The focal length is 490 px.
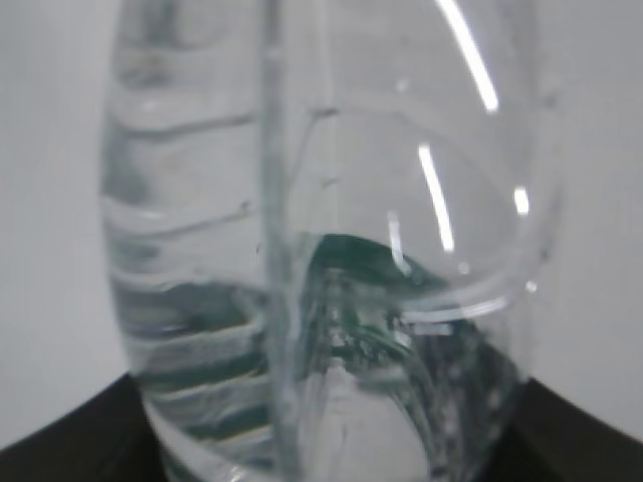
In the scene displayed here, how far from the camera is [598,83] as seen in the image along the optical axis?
21.7 centimetres

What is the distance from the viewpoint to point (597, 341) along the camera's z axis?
213mm

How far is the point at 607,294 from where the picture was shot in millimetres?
214

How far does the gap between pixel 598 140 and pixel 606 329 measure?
0.082m

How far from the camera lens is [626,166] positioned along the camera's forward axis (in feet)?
0.691

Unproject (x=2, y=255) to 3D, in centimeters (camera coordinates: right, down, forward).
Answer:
(-13.7, 1.4, 21.2)

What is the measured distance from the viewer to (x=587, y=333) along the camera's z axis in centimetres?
21.6

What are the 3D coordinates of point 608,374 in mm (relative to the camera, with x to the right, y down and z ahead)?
(121, 64, 211)

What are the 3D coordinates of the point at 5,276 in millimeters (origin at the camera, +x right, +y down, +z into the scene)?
(-136, 23, 212)

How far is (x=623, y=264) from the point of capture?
211 millimetres

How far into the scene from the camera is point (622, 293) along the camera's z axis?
21.0 cm

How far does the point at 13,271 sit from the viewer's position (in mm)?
213

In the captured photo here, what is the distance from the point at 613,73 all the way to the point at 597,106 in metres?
0.015

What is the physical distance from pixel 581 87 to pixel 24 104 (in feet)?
0.788

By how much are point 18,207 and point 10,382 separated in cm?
7.5

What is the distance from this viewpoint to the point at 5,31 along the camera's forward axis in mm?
210
